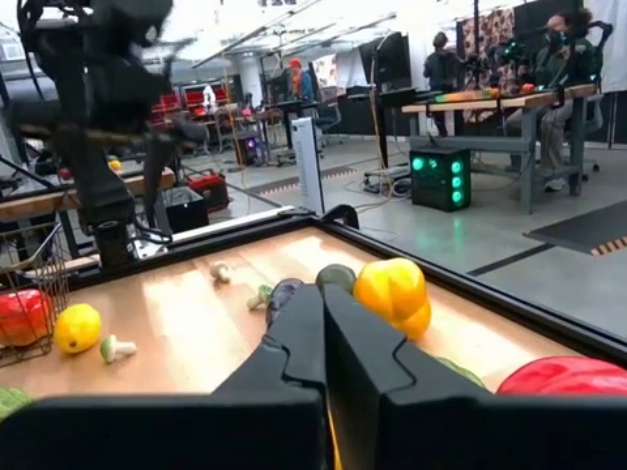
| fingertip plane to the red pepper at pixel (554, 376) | 12.2 cm |
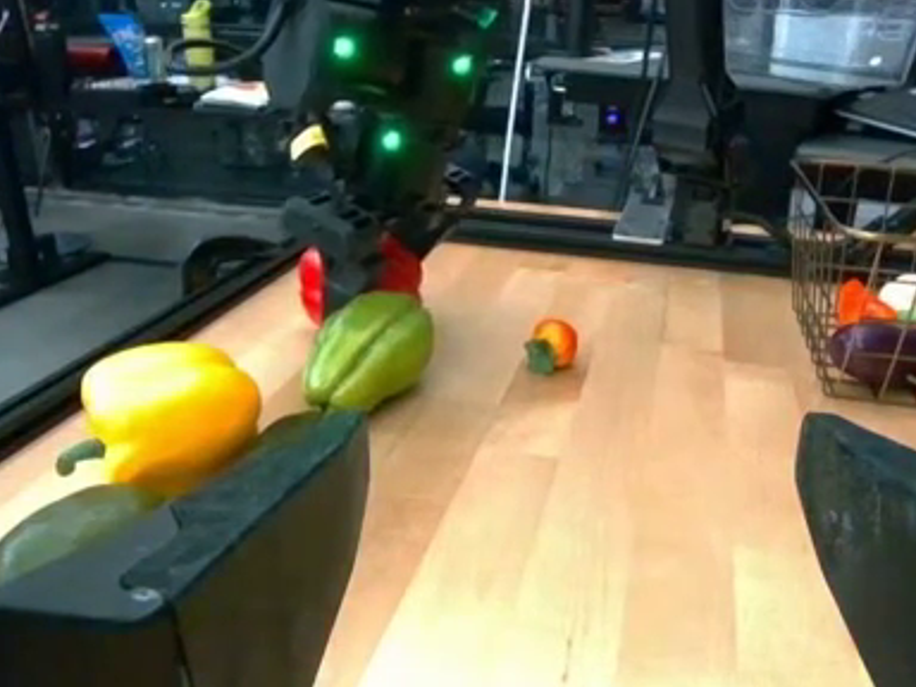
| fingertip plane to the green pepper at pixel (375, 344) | 33.2 cm |
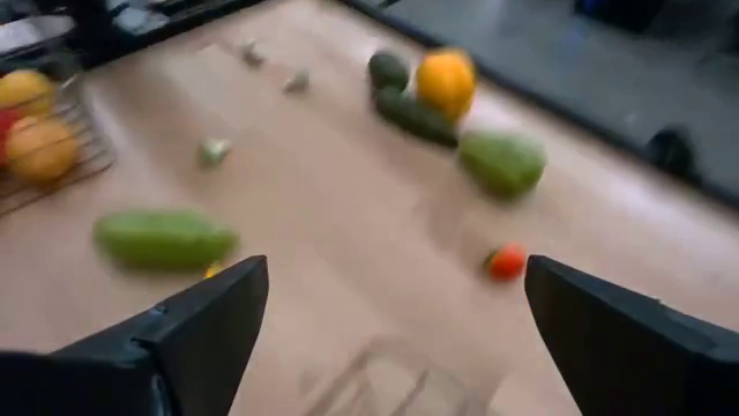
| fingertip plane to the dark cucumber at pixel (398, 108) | 40.6 cm |
